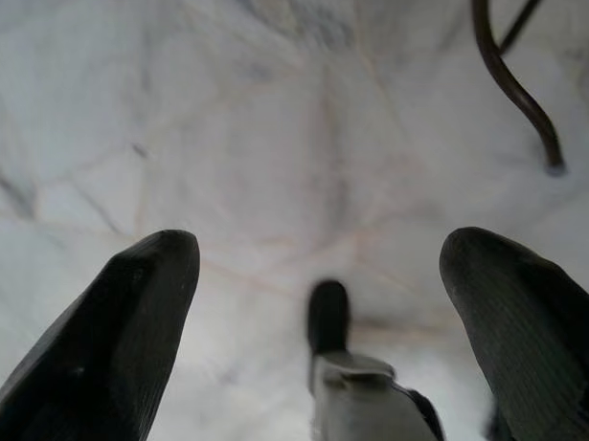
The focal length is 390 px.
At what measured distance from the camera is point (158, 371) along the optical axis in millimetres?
77

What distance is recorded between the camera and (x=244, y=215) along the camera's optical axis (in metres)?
0.68

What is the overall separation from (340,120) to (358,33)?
0.551 feet

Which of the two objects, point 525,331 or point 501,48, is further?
point 501,48

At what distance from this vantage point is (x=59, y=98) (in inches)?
31.24

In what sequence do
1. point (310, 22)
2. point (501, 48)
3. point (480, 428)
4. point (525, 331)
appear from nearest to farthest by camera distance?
1. point (525, 331)
2. point (501, 48)
3. point (480, 428)
4. point (310, 22)

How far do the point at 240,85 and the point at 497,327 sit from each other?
2.278 ft

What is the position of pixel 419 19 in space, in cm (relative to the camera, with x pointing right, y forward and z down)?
(23.4, 72.5, -37.5)

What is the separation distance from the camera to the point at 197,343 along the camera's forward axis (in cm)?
66.7

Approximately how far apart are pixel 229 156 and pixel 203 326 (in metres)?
0.30

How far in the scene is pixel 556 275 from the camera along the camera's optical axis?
2.79 inches

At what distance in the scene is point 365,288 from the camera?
0.66 metres

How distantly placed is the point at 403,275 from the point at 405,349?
12.3 cm

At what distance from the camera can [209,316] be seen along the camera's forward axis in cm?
66.9

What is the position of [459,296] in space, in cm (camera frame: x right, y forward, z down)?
(4.0, 9.4, 1.8)

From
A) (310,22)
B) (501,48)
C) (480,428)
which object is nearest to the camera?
(501,48)

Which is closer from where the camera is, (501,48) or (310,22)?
(501,48)

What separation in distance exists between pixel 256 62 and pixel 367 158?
26.6 cm

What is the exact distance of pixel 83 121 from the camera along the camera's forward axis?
30.13 inches

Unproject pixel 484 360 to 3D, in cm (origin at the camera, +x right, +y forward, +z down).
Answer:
(4.0, 8.2, 3.0)

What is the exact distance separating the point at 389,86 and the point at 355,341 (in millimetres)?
448

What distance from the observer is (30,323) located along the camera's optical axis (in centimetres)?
70.0
